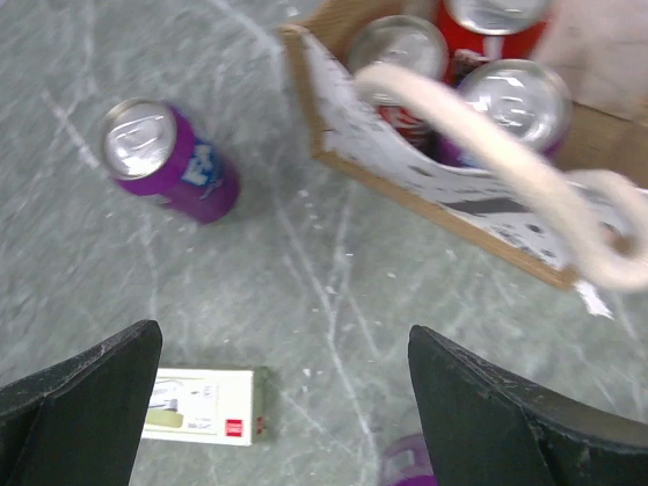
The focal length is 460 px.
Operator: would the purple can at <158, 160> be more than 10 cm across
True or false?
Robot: False
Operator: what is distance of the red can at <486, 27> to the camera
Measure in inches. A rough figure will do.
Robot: 10 in
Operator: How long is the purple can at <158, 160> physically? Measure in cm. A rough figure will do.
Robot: 11 cm
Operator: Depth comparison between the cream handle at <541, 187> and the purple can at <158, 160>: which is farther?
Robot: The purple can
